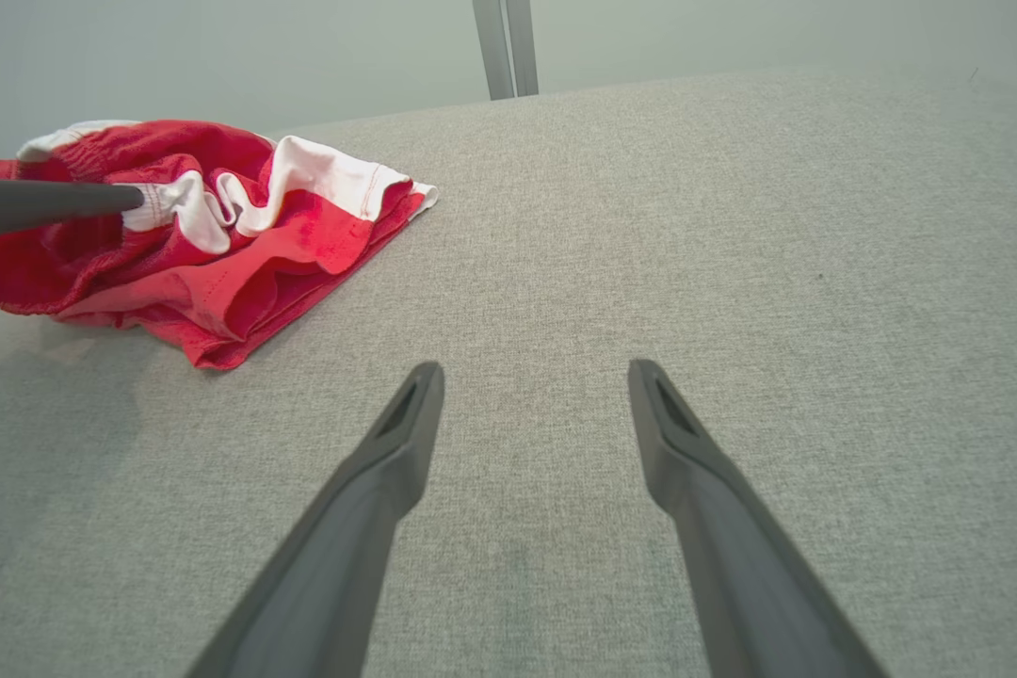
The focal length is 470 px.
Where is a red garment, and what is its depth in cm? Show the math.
Location: (266, 217)
Endpoints: (164, 339), (201, 122)
Apparent size = √((201 - 164)² + (339 - 122)²) = 220 px
True size ≈ 12.2 cm
Distance = focal length × true size / apparent size = 470 × 12.2 / 220 = 26.1 cm
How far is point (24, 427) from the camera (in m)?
0.228
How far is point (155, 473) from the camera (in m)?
0.202
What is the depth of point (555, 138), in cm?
33.9
